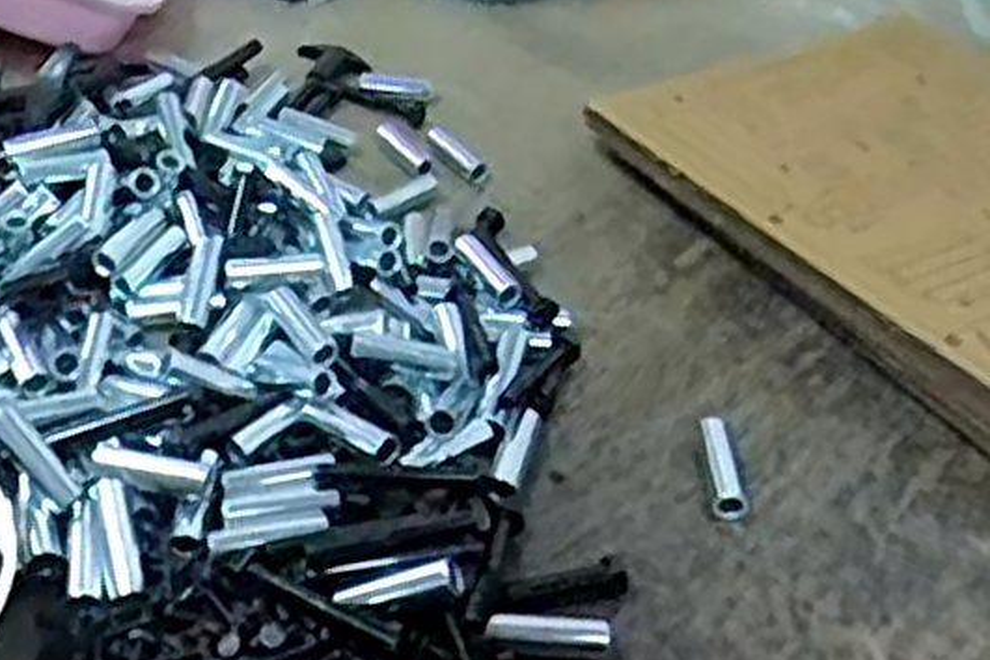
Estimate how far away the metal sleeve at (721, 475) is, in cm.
54.6
